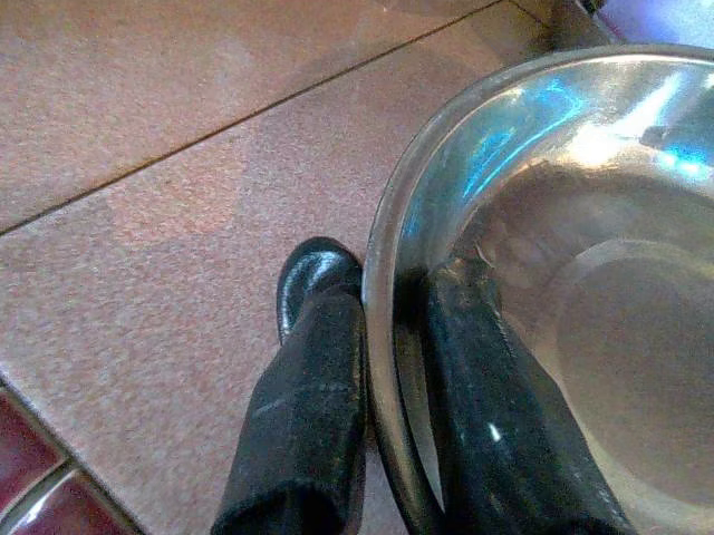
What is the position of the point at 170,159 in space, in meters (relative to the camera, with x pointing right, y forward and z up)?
(-0.053, 0.124, 0.030)

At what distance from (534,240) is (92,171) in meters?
0.123

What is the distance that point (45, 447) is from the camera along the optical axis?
84 mm

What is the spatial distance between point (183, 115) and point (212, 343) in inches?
2.88

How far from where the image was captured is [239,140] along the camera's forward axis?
0.135 meters

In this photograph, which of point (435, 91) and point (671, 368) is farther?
point (435, 91)

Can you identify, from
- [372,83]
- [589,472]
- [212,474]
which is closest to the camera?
[589,472]

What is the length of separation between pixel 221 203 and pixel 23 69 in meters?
0.068

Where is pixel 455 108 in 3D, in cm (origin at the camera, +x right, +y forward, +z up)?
(2.4, 11.3, 4.0)

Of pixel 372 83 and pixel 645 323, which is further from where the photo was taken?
pixel 372 83

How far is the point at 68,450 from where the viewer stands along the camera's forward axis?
0.085 metres

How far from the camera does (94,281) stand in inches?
3.98

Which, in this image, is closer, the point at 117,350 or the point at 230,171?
the point at 117,350

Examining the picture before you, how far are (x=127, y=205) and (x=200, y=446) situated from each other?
63 mm

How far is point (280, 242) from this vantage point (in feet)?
0.387

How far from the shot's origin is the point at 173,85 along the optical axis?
0.138 metres

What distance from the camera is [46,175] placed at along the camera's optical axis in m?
0.110

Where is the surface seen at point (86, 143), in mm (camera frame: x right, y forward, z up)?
(-73, 118, 33)

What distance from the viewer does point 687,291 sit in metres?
0.131

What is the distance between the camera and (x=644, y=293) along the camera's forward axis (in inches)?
5.07

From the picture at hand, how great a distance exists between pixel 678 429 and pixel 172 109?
16.2 centimetres

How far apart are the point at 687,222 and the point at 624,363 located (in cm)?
5.4

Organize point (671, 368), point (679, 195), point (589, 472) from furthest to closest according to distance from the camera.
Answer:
point (679, 195)
point (671, 368)
point (589, 472)
